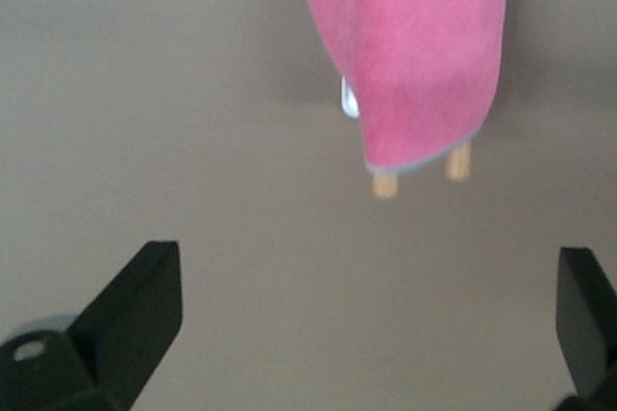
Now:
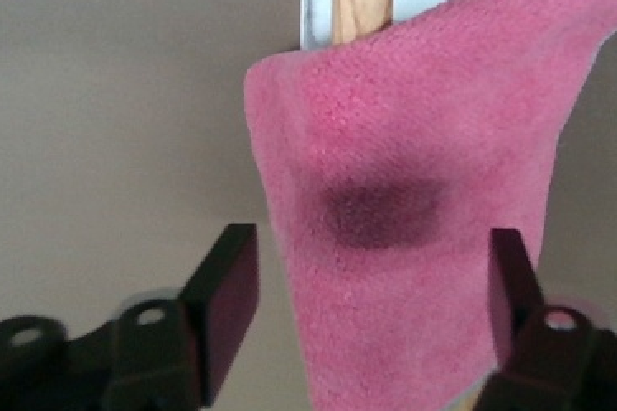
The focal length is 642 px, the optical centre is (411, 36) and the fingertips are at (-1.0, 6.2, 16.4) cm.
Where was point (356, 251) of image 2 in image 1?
[390, 17]
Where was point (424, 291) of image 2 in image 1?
[428, 56]
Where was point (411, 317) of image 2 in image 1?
[421, 73]
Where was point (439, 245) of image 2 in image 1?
[435, 24]
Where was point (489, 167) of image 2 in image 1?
out of view
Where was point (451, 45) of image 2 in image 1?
out of view
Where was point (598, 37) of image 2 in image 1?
out of view
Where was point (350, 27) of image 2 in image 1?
out of view
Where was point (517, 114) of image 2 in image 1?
out of view
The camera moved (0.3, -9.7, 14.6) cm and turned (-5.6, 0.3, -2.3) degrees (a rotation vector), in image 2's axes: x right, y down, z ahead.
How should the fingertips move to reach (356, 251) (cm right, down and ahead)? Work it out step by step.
Match in image 1: (390, 17)
Lens distortion: small
Corrected for the turn = (390, 17) rotated by (5.6, -0.3, 2.3) degrees = (389, -47)
Disparity in y = -47 - 251 = -298 px
Pixels from centre = -47 - 36 = -83 px
Depth = (focal length * move down - pixels from centre * move ahead) / disparity = (642 * (-9.7) - (-83) * 14.6) / (-298) = (-6227.4 - (-1211.8)) / (-298) = -5015.6 / (-298) = 16.8 cm
Right of the camera = (x - centre x) * depth / focal length = (356 - 411) * 16.8 / 642 = -1.4 cm
Down from the camera = (y - centre y) * depth / focal length = (251 - 36) * 16.8 / 642 = 5.6 cm
Offset = (right, down, depth) - fingertips = (-1.4, 5.6, 16.8) - (-1.0, 6.2, 16.4) = (-0.4, -0.6, 0.4) cm
Would the fingertips close on that exact spot? yes
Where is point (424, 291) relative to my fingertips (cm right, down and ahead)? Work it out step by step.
Match in image 1: (428, 56)
Lens distortion: small
Corrected for the turn = (428, 56) rotated by (5.6, -0.3, 2.3) degrees = (425, -6)
Disparity in y = -6 - 291 = -297 px
Pixels from centre = -6 - 36 = -42 px
Depth = (focal length * move down - pixels from centre * move ahead) / disparity = (642 * (-9.7) - (-42) * 14.6) / (-297) = (-6227.4 - (-613.2)) / (-297) = -5614.2 / (-297) = 18.9 cm
Right of the camera = (x - centre x) * depth / focal length = (424 - 411) * 18.9 / 642 = 0.4 cm
Down from the camera = (y - centre y) * depth / focal length = (291 - 36) * 18.9 / 642 = 7.5 cm
Offset = (right, down, depth) - fingertips = (0.4, 7.5, 18.9) - (-1.0, 6.2, 16.4) = (1.4, 1.3, 2.5) cm
Would the fingertips close on that exact spot? no
